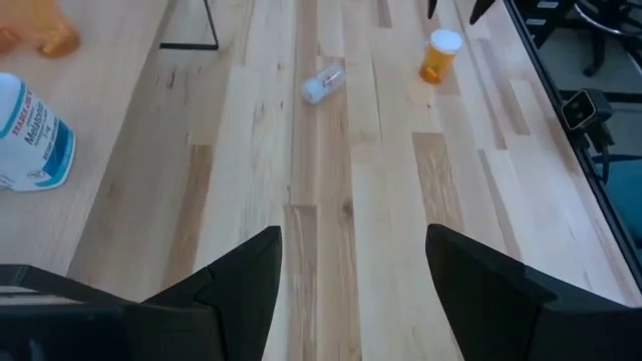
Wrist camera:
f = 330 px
lateral offset of the orange bottle at <34, 21> from the gripper fingers? No need to be exact. -> The arm's lateral step to align the jaws with the orange bottle at <34, 21> is 23 cm to the left.
I need to point straight at the small white bottle at <326, 81>. How much left/right, how much up/down? No need to be exact. -> The in-plane displacement between the gripper axis and the small white bottle at <326, 81> amounts to 1 cm to the left and 3 cm up.
In which direction and by how much should the end effector translate sideways to align with the white cap at <446, 41>? No need to be exact. -> To be in line with the white cap at <446, 41>, the fingertips should slide 16 cm to the right.
The orange bottle at <34, 21>: does the gripper go up or down in its camera picture to point straight at it? -> In the camera picture, the vertical way to aim at the orange bottle at <34, 21> is up.
How far does the TCP still need to travel forward to reach the level of the white cap at <446, 41>? No need to be exact. -> Along where the gripper points, the separation between its tips and the white cap at <446, 41> is 40 cm.
